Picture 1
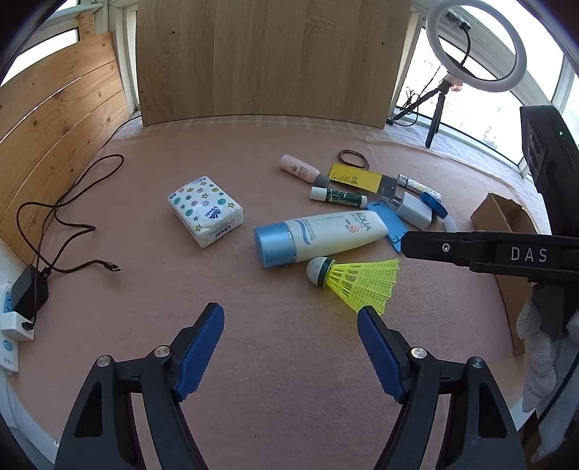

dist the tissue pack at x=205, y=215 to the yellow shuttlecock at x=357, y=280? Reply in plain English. I'd say 152 mm.
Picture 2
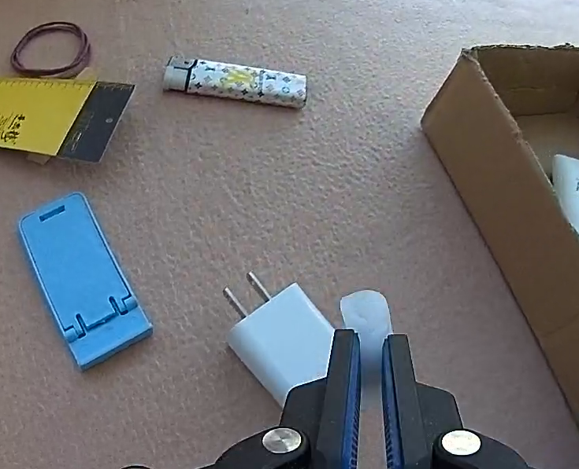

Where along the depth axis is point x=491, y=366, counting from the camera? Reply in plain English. Around 220 mm.
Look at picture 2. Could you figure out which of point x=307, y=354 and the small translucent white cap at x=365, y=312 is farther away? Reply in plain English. Point x=307, y=354.
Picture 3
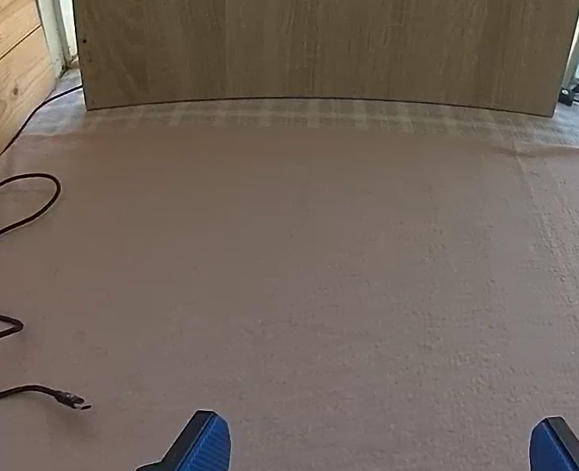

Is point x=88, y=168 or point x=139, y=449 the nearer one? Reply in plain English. Point x=139, y=449 is in front.
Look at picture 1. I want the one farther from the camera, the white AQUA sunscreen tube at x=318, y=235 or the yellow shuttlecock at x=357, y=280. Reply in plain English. The white AQUA sunscreen tube lies farther out.
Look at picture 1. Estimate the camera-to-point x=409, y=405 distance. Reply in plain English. The camera is 46 mm from point x=409, y=405.
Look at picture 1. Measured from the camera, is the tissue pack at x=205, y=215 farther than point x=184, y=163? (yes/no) no
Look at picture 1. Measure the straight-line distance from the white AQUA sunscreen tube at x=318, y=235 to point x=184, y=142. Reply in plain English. I get 296 mm.
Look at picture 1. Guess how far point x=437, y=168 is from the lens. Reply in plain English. 371 mm, roughly.
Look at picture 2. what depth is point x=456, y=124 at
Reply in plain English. Around 252 mm.
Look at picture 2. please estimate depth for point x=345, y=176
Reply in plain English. Maybe 256 mm.
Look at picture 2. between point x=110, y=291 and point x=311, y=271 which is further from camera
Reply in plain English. Point x=311, y=271, it's more distant.
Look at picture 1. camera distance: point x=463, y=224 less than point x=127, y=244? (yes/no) no
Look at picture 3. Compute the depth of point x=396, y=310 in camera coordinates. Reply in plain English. Close to 313 mm.
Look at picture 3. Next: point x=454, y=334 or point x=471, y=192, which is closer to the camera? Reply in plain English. Point x=454, y=334, I think.
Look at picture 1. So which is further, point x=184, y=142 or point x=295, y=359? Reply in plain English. Looks like point x=184, y=142.
